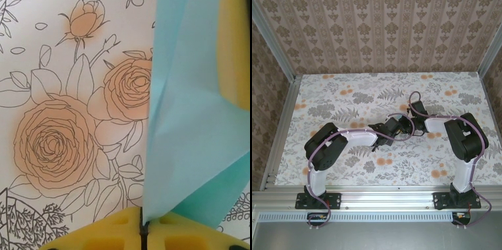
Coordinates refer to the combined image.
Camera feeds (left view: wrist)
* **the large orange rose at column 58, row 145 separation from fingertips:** 47 millimeters
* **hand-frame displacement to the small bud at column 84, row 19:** 26 millimeters to the left, 64 millimeters up and 52 millimeters forward
